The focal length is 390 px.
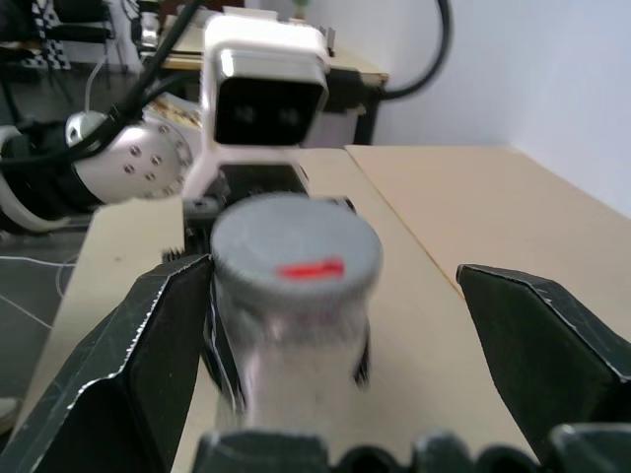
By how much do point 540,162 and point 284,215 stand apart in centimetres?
85.9

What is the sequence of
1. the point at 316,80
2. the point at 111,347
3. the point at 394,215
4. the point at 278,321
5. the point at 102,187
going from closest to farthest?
1. the point at 111,347
2. the point at 278,321
3. the point at 316,80
4. the point at 102,187
5. the point at 394,215

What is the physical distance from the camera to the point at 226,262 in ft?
0.321

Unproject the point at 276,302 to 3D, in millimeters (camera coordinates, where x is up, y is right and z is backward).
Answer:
(-16, -8, -92)

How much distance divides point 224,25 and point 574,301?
135 millimetres

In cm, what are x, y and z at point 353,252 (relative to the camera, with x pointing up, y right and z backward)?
(-0.5, 1.2, -10.6)

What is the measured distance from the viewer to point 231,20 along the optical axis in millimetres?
139

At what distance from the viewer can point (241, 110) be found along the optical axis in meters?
0.148

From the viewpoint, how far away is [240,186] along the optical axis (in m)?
0.165

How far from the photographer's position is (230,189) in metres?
0.162

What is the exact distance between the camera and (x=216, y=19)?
139mm

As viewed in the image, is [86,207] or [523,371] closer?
[523,371]

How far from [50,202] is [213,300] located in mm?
204

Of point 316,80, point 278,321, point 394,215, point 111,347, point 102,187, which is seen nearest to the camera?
point 111,347

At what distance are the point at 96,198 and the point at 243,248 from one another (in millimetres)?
191

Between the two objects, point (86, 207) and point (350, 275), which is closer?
point (350, 275)

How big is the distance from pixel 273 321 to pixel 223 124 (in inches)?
3.53

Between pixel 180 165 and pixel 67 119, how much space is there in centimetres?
7.6

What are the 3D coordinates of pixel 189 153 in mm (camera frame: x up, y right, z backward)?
(51, -75, -245)

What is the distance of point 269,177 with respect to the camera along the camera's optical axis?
0.174m

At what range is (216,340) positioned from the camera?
4.51 inches

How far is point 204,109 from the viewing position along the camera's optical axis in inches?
5.97

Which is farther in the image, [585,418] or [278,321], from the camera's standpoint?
[278,321]
